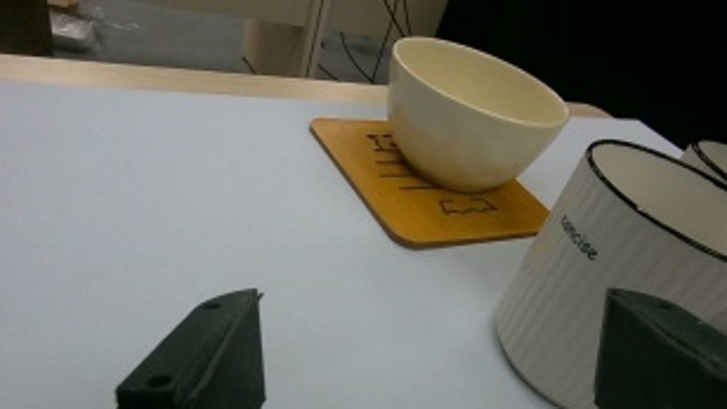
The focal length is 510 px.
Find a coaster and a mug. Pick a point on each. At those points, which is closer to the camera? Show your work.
Coaster: pixel (428, 218), depth ≈ 30.4 cm
Mug: pixel (652, 230), depth ≈ 17.0 cm
Comparison: 17.0 < 30.4
Answer: mug
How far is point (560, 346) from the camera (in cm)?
21.0
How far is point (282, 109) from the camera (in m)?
0.365
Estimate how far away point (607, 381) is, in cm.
9.6
